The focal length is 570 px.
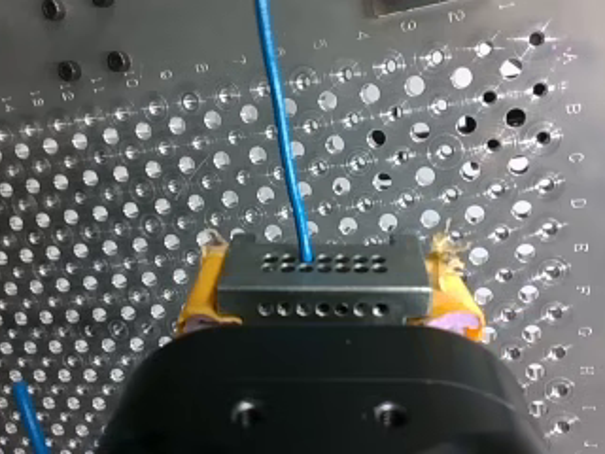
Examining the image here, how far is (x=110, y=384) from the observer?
355 mm

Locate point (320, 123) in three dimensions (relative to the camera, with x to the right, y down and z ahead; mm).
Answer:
(9, -49, 271)

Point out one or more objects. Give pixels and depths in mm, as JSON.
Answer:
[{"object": "connector", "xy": [367, 284], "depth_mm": 108}]

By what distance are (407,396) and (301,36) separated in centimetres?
21.6

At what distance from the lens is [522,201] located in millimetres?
267

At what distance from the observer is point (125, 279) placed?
332 millimetres

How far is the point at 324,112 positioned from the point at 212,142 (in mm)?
60

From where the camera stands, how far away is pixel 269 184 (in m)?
0.287

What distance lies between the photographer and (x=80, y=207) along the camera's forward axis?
12.78 inches

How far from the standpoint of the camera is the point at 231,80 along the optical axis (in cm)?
27.7

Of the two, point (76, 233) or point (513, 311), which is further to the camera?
point (76, 233)

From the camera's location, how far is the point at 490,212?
10.76 inches

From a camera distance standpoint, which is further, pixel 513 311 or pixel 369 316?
pixel 513 311

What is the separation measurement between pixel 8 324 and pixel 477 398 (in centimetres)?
36.2

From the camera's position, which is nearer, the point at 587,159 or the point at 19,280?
the point at 587,159

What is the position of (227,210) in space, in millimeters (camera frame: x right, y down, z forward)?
(-39, -8, 297)

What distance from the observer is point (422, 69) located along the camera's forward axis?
0.250 metres

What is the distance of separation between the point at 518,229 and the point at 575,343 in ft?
0.221
